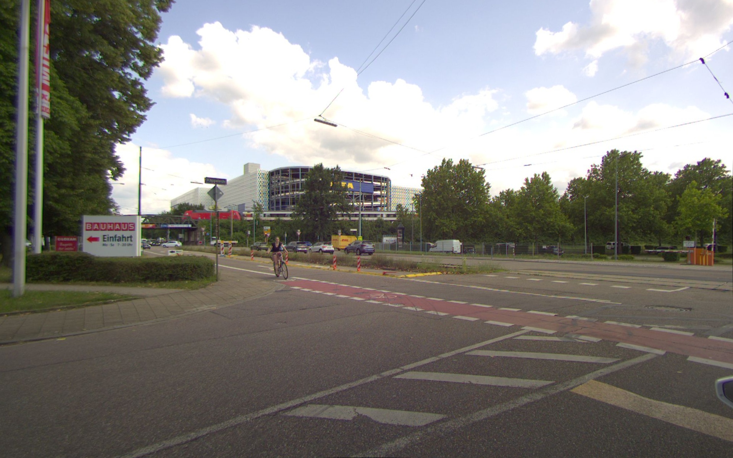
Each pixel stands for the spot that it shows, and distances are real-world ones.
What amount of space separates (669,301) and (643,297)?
23.6 inches

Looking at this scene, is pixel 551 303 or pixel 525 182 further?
pixel 525 182

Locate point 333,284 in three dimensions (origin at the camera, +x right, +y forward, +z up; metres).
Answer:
(-1.23, 12.82, -1.73)

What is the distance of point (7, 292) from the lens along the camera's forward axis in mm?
8620

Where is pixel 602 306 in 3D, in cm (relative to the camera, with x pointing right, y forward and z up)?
(502, 811, -155)

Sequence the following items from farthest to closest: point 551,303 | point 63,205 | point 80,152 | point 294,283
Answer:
point 80,152 > point 63,205 > point 294,283 > point 551,303

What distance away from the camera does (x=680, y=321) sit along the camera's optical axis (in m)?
6.58

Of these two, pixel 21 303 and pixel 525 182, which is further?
pixel 525 182

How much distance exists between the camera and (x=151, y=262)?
1235cm

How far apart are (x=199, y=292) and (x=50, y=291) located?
3.33 m

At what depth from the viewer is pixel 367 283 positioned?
13239mm

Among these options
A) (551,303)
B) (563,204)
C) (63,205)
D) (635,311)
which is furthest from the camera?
(563,204)

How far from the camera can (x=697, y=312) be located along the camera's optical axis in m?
7.45

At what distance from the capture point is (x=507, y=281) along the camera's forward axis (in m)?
13.0

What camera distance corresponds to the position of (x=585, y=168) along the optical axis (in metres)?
68.6

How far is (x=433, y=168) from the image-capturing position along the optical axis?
6370cm

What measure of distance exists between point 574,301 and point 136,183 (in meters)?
42.3

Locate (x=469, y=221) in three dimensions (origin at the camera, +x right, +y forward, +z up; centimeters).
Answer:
(1802, 6745, 170)

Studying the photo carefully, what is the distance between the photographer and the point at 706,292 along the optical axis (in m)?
10.3

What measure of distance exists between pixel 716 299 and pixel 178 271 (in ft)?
49.3

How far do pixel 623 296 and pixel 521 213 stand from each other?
61606 millimetres

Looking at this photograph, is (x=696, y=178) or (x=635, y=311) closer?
(x=635, y=311)

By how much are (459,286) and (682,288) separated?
6437 millimetres
